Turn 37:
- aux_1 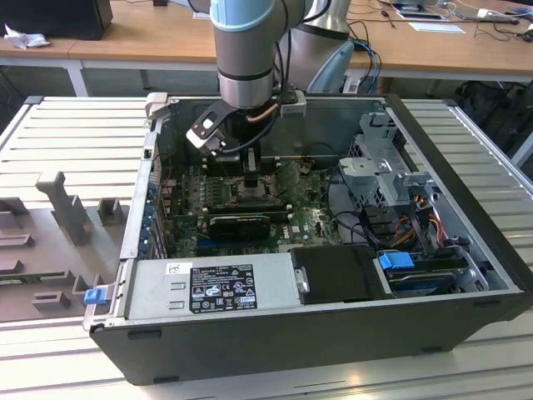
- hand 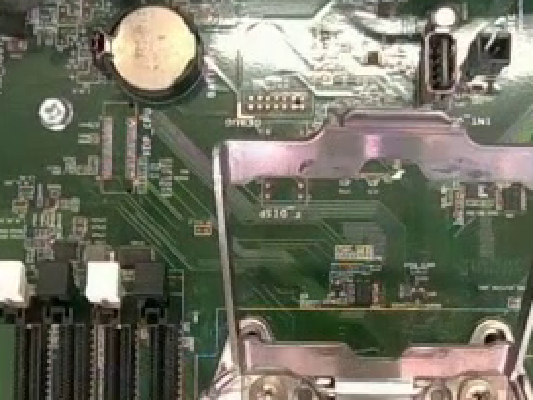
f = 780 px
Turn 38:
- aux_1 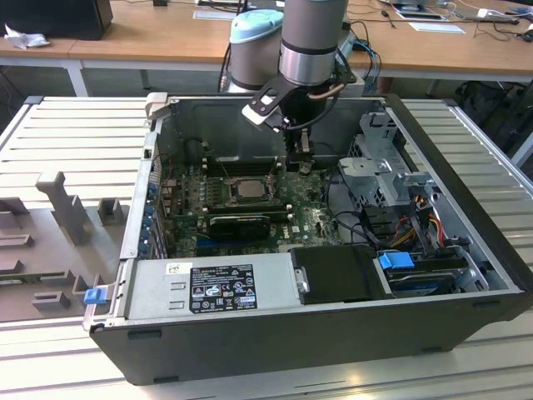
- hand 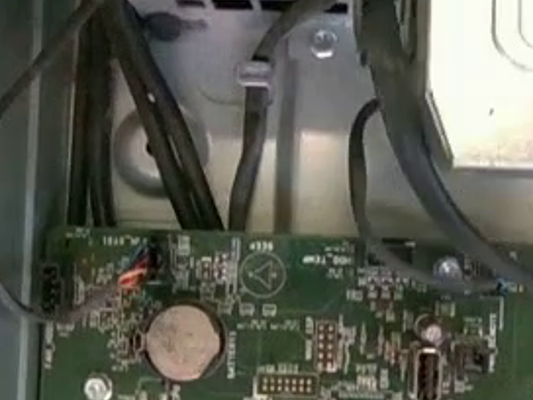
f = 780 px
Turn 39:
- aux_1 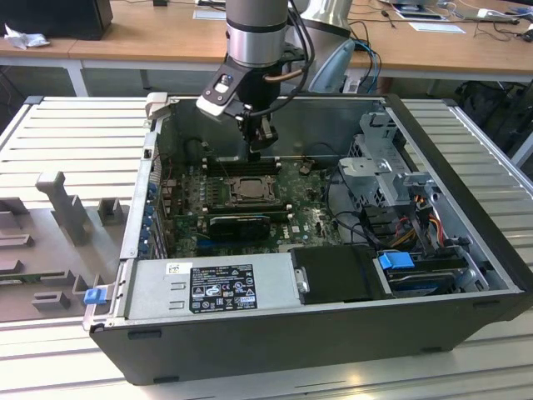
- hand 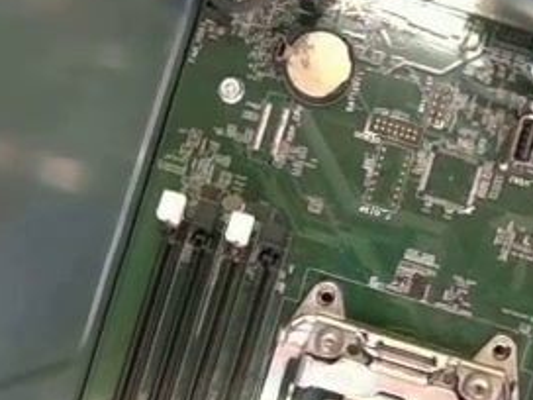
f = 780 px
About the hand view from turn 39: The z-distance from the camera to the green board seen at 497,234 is 23.2 centimeters.
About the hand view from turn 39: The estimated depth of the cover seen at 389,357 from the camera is 22.6 centimeters.
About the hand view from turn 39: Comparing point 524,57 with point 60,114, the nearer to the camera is point 60,114.
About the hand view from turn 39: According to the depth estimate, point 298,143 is 24.0 centimeters from the camera.
